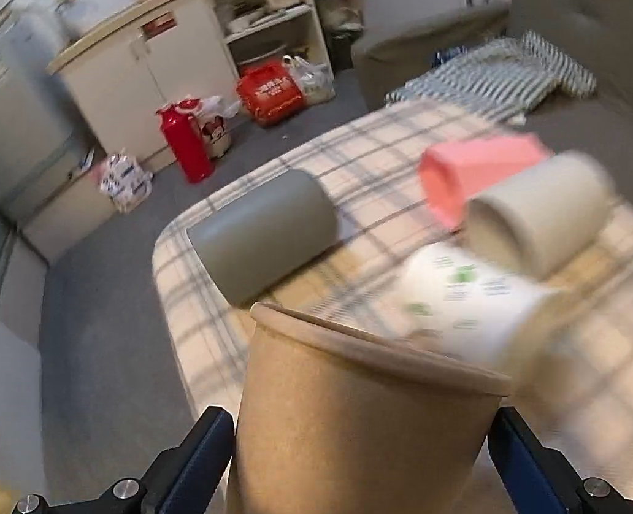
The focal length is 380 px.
(1) How far into the scene is the spot at (172, 80), counting from the camera in centimetres? Number only.
Solution: 150.6
(2) Next: the spot at (600, 134) or the spot at (355, 441), which is closer to the camera?
Solution: spot at (355, 441)
(3) What's the depth of the spot at (605, 372) in this frame in centimetres? Number only.
Solution: 17.8
(4) Looking from the camera, how much further away is the spot at (75, 254) than the spot at (118, 464) in centimetres? Number only.
Solution: 75.6
